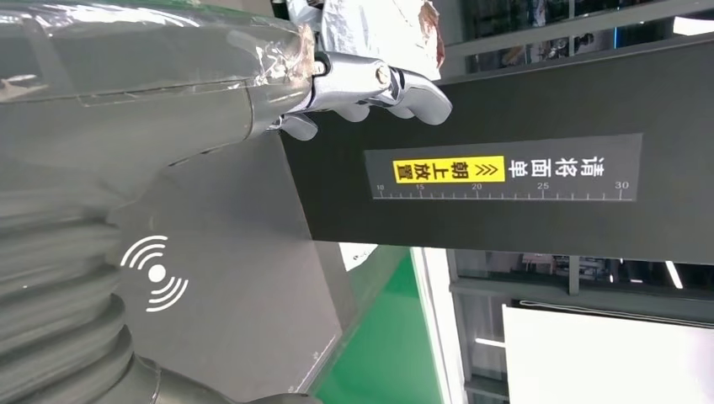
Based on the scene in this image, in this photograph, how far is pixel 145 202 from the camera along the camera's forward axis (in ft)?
0.84

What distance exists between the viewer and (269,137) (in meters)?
0.37

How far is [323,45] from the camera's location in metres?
0.40
